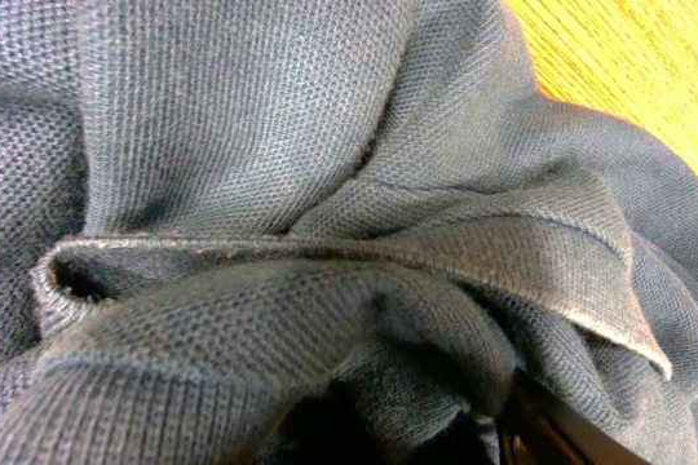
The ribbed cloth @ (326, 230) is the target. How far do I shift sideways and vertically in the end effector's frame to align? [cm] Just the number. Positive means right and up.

(-1.0, 3.1)

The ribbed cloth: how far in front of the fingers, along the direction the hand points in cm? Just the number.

1.4

